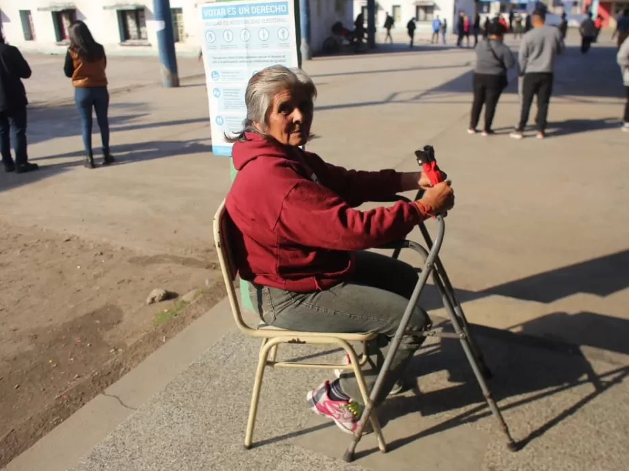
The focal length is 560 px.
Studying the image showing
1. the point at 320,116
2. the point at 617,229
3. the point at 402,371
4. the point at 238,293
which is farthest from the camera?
the point at 320,116

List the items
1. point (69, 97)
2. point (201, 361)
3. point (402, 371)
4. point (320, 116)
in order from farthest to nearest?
point (69, 97)
point (320, 116)
point (201, 361)
point (402, 371)

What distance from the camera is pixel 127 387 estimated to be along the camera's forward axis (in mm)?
2738

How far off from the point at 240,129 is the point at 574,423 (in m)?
2.21

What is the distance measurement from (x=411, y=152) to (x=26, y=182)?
15.3 ft

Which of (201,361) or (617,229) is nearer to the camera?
(201,361)

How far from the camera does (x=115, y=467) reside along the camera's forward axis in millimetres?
2254

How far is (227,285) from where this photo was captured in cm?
215

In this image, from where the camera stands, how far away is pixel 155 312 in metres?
3.73

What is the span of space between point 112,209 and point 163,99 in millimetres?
7778

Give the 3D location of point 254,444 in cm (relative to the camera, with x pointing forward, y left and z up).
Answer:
(232, 24, -85)

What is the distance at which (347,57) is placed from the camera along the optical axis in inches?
888

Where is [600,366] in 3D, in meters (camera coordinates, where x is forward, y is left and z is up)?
(2.66, -1.39, -0.64)

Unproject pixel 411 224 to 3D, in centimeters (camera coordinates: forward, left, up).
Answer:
(191, -33, 4)

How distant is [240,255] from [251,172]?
0.37 metres

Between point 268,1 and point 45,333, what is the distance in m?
2.39

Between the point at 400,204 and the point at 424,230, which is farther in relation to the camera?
the point at 424,230

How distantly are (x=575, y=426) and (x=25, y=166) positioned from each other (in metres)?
6.77

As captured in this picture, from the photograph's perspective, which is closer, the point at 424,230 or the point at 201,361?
the point at 424,230

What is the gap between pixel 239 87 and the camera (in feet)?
10.0

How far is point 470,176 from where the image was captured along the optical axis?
6.34m

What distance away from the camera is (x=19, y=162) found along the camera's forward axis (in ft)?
22.8

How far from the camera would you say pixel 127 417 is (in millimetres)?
2532
